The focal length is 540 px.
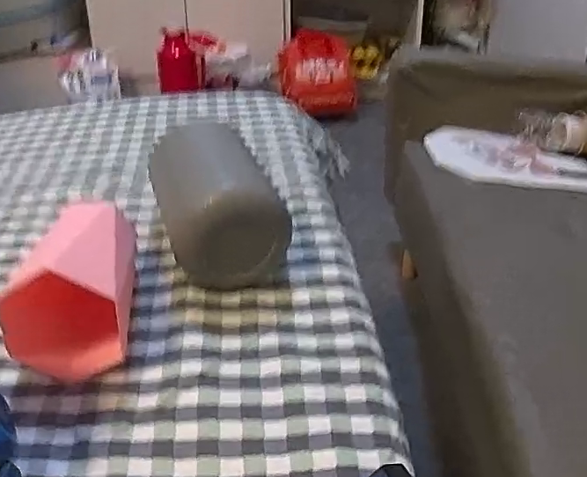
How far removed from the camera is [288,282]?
32.2 cm

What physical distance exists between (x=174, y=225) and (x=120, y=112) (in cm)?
29.8

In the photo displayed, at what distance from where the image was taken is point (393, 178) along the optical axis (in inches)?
42.17

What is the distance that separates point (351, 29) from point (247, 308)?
5.904 feet

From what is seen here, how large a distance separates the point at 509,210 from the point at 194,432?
27.87 inches

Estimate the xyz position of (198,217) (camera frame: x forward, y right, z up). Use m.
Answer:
(0.282, -0.049, 0.011)

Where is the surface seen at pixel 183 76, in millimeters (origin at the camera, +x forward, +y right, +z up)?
(1545, -309, 489)

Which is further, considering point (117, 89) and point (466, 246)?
point (117, 89)

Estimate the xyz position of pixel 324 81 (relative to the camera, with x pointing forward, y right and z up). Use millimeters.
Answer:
(1720, 111, 511)

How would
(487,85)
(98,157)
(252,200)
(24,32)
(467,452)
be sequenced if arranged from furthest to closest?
(24,32) > (487,85) > (467,452) > (98,157) > (252,200)

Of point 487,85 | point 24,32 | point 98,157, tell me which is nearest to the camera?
point 98,157

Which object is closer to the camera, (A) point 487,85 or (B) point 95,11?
(A) point 487,85

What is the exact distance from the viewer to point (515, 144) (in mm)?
989

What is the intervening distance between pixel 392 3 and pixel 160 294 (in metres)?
1.937

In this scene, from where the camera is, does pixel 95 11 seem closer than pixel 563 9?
No

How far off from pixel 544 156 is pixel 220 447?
93.7cm

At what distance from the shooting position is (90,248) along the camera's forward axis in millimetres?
253

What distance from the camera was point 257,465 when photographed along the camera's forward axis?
21.8cm

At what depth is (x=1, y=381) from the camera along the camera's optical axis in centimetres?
24.8

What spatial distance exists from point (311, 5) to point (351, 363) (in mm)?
1888

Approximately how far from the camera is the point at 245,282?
307 millimetres

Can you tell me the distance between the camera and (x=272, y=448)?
0.226 metres

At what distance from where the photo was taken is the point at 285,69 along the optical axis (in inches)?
69.04
